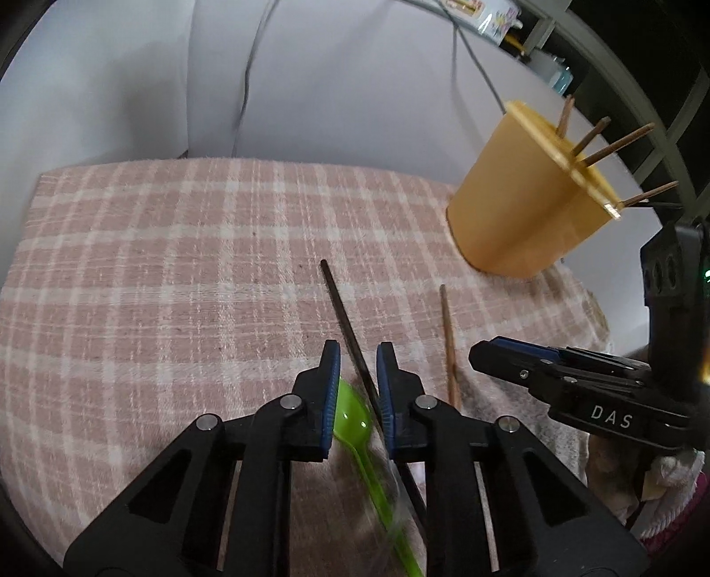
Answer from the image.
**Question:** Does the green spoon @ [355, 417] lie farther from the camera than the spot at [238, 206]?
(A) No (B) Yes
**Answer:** A

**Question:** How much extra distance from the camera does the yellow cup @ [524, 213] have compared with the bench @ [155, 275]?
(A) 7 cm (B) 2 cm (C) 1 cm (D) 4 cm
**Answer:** B

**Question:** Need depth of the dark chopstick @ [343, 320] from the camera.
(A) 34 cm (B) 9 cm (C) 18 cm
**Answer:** C

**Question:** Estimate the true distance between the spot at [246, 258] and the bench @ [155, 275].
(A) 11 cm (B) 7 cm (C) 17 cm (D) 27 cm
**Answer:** B

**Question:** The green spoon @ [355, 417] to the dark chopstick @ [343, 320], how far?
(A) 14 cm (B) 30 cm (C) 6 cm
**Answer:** C

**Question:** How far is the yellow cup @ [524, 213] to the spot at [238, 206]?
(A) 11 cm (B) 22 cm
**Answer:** B

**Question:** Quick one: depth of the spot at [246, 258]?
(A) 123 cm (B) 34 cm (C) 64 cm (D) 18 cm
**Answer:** D

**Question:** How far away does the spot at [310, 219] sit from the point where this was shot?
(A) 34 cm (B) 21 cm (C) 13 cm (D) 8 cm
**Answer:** B

